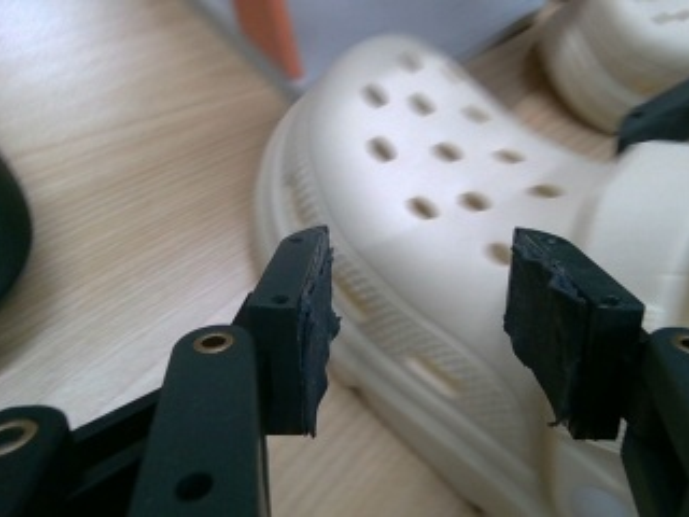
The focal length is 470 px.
How much farther the spot at (x=130, y=227) is than the spot at (x=537, y=330) from the camera: 9.6 centimetres.
From the lens, the spot at (x=384, y=354) is about 15.5 centimetres away.
Between the spot at (x=276, y=360) and the spot at (x=384, y=442), the one that comes first in depth is the spot at (x=276, y=360).
